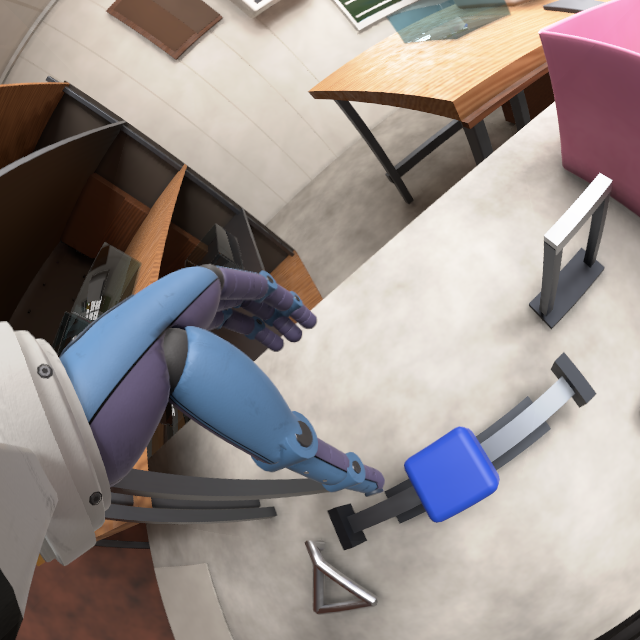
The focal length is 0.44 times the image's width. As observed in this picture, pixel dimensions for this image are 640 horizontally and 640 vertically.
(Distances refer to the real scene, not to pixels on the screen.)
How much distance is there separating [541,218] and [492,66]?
441 mm

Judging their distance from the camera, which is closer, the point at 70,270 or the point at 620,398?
the point at 620,398

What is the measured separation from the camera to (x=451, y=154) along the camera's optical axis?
1.48 metres

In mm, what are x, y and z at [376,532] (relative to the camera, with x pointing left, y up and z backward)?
(-67, -252, -264)

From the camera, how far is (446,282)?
1.133 feet

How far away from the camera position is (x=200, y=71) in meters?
1.39

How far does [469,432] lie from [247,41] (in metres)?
2.53

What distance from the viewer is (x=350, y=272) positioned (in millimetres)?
1612

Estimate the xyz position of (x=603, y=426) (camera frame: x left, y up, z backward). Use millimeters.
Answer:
(-281, -106, -163)

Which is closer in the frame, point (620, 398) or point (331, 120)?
point (620, 398)

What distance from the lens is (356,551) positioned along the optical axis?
10.42 inches

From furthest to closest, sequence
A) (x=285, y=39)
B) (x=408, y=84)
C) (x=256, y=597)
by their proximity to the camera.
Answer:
(x=285, y=39) → (x=408, y=84) → (x=256, y=597)

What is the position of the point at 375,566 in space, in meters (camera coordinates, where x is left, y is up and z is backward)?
(-0.066, -0.294, -0.242)

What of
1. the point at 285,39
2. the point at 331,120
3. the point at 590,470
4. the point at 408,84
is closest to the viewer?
the point at 590,470

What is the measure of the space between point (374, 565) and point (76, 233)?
192.3 centimetres

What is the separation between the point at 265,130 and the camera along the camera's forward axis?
6.295 ft

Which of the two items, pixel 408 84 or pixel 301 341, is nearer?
pixel 301 341

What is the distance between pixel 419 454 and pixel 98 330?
21.7 centimetres

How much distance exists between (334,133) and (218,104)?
3.377 ft

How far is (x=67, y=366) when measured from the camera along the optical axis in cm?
5.0

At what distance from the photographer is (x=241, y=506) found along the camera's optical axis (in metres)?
0.35

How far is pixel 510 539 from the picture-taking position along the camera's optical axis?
6.93 inches

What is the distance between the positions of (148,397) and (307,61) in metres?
2.57
